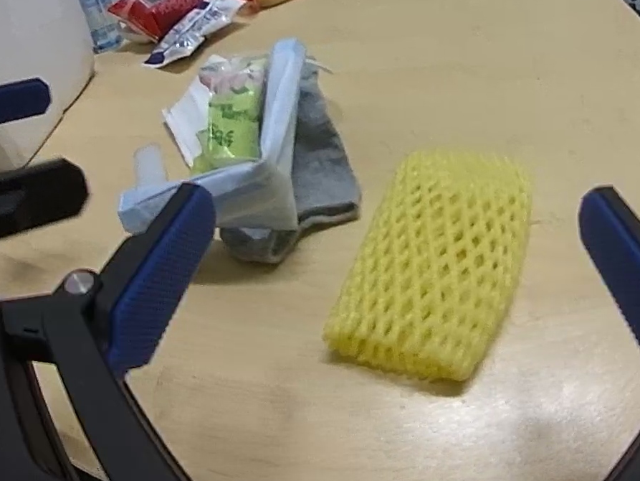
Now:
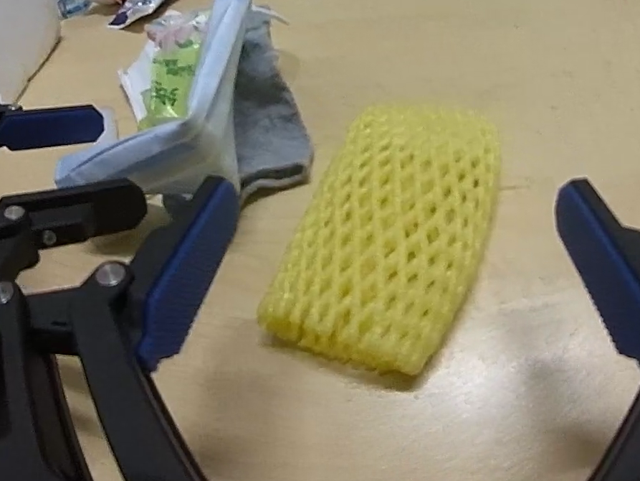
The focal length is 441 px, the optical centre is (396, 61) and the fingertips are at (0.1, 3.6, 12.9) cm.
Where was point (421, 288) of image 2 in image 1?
[471, 305]
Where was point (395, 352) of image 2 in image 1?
[450, 358]
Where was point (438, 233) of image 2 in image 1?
[484, 259]
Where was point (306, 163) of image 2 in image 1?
[357, 201]
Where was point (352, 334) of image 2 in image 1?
[414, 344]
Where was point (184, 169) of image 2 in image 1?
[252, 205]
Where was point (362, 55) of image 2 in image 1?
[399, 103]
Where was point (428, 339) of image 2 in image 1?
[477, 348]
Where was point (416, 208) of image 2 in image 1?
[464, 238]
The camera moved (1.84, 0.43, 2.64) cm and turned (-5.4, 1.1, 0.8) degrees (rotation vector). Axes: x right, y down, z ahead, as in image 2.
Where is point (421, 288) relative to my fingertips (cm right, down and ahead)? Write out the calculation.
Match in image 1: (471, 305)
Lens distortion: too large to triangulate
Depth by eye ≈ 12.6 cm
Right of the camera ≈ 0.8 cm
Down from the camera ≈ 7.2 cm
From the fingertips = (right, down, depth) − fingertips = (0.8, 7.2, 12.6) − (0.1, 3.6, 12.9) = (0.7, 3.6, -0.3) cm
If I closed now, would that point be between the fingertips? no
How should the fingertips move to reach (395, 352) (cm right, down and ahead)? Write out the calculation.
Match in image 1: (450, 358)
Lens distortion: too large to triangulate
Depth by eye ≈ 11.1 cm
Right of the camera ≈ 0.0 cm
Down from the camera ≈ 8.7 cm
From the fingertips = (right, down, depth) − fingertips = (0.0, 8.7, 11.1) − (0.1, 3.6, 12.9) = (-0.1, 5.1, -1.8) cm
If I closed now, would that point be between the fingertips? no
